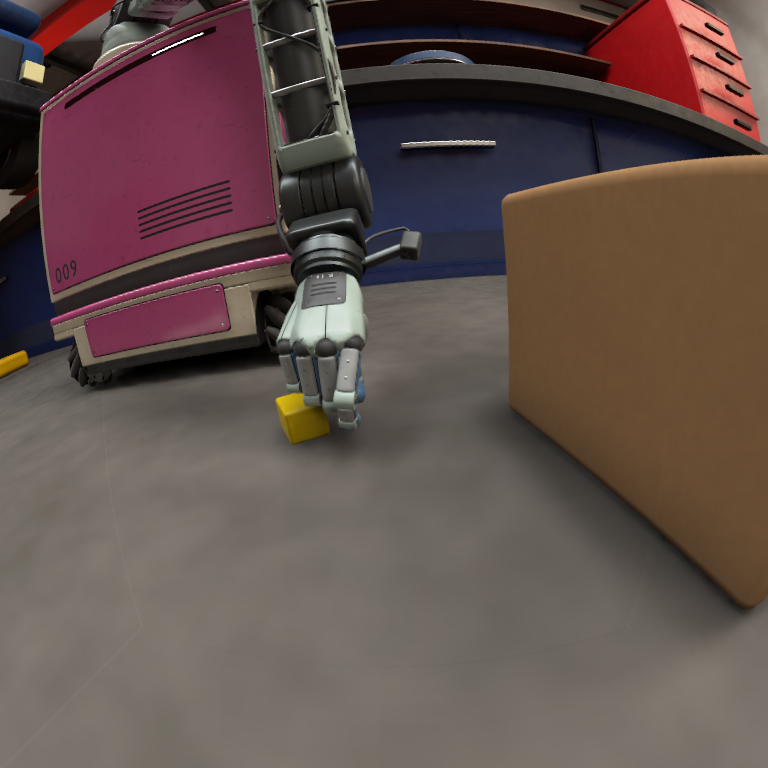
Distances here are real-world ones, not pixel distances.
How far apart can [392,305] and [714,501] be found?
89.7 cm

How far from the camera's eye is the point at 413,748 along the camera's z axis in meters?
0.074

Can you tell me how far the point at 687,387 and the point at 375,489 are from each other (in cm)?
18.3

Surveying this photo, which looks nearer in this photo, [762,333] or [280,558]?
[762,333]

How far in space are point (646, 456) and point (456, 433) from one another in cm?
15.1

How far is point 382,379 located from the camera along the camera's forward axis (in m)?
0.410

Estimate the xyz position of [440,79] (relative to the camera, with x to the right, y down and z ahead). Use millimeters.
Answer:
(234, -1260, 1098)

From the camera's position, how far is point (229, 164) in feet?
1.332

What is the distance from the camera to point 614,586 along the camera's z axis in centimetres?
12.0

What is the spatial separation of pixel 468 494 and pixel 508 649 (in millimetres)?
104

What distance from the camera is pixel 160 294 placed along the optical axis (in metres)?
0.463

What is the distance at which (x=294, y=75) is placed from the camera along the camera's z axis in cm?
24.2

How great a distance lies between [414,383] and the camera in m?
0.387

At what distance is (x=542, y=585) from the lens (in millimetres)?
133

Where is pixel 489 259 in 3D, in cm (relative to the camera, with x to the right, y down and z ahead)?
(49.9, -58.9, 158.1)

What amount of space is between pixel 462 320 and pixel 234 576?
608 mm

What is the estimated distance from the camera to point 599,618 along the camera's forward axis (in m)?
0.108

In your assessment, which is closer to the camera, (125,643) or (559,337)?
(125,643)

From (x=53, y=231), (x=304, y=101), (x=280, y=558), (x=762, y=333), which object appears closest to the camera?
(x=762, y=333)

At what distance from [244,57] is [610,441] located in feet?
2.070

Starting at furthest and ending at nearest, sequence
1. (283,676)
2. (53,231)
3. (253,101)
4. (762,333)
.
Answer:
(53,231) → (253,101) → (283,676) → (762,333)

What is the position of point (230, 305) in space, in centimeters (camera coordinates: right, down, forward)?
(-21.9, -11.2, 47.2)

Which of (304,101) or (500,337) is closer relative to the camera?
(304,101)
